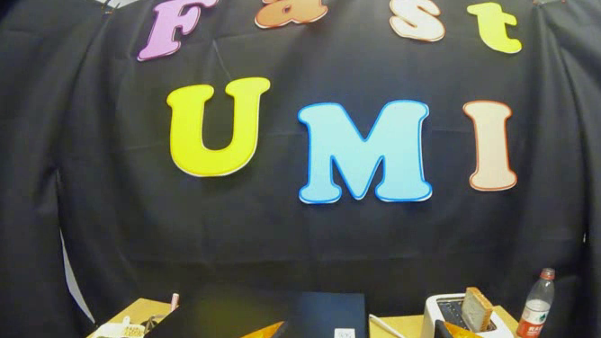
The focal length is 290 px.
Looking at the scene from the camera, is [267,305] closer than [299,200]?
Yes

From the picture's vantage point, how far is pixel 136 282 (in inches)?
29.84

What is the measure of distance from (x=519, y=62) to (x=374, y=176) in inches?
26.92

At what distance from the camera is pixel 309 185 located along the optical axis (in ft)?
2.411

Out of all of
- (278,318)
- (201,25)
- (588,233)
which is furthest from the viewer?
(201,25)

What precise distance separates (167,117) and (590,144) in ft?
4.262

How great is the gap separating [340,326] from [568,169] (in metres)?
0.844

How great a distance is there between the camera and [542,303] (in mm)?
359

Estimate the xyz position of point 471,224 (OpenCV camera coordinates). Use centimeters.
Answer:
(46.2, 16.5, 67.4)

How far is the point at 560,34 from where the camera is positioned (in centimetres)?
62.6

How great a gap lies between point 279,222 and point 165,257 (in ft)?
1.253

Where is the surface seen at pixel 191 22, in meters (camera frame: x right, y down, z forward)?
(-0.420, -0.596, 0.834)

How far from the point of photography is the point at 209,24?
2.731 feet

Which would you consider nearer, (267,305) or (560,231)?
(267,305)

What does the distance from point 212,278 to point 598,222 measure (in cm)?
116.6

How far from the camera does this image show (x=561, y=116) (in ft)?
2.036

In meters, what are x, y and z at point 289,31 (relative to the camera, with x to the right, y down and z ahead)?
(-0.061, -0.486, 0.799)

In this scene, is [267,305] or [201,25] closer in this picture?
[267,305]

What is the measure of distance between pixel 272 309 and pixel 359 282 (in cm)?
36.2

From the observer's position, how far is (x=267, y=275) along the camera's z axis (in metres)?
0.725

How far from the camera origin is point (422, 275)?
67.6 centimetres

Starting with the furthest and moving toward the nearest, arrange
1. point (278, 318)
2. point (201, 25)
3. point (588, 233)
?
point (201, 25) → point (588, 233) → point (278, 318)

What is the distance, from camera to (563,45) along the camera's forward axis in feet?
2.043
